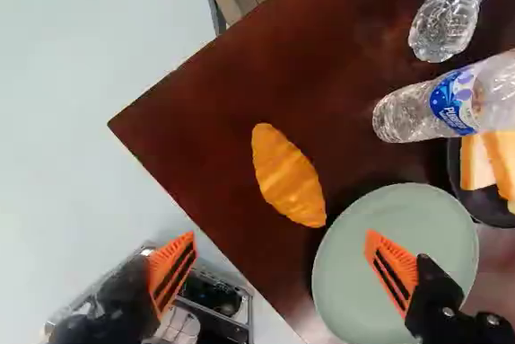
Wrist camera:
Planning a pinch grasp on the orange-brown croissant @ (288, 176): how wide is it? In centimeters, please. 7 cm.
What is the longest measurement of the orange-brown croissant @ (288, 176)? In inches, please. 5 in.
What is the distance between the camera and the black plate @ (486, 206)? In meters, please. 0.32 m.
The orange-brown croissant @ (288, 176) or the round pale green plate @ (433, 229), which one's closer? The orange-brown croissant.
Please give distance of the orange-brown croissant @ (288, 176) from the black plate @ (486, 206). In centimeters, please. 32 cm.
